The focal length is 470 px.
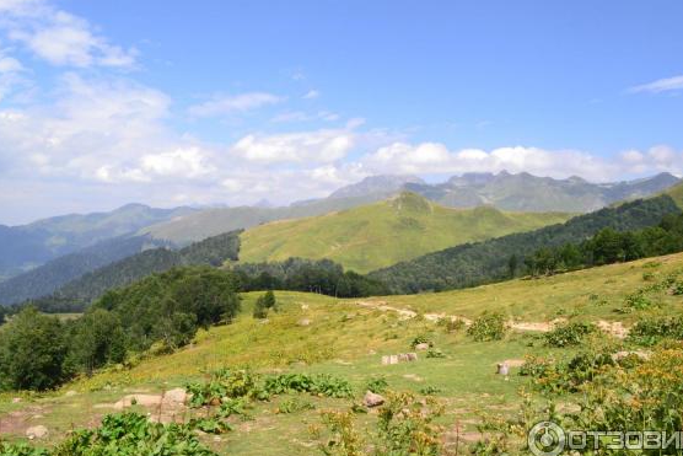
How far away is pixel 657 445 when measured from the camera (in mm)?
7818

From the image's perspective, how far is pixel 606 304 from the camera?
35028mm

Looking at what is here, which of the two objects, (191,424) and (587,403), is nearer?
(587,403)

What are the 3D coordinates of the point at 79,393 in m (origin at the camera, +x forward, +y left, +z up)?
(20.85, 11.67, -7.39)

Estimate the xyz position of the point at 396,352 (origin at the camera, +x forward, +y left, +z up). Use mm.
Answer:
(33456, -3913, -8900)

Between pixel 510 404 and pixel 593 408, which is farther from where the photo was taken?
pixel 510 404

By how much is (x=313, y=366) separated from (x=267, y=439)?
54.2ft

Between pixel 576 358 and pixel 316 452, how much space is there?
36.1 ft

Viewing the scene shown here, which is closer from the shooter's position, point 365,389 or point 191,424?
point 191,424

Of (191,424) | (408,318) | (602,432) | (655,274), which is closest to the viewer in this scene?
(602,432)

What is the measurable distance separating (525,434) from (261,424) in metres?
8.58

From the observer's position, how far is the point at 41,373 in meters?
79.7

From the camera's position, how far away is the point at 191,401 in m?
16.3

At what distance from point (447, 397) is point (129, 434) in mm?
10958

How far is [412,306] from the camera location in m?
66.6

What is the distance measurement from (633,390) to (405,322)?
36383 mm

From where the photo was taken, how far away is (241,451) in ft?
39.1

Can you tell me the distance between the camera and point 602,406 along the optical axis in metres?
9.17

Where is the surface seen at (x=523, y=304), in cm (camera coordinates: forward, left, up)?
(4367, -1706, -715)

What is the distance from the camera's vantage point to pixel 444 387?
19.1m

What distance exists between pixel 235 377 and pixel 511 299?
131ft

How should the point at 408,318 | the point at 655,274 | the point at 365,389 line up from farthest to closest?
1. the point at 408,318
2. the point at 655,274
3. the point at 365,389

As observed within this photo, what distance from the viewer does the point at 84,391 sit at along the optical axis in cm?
2340
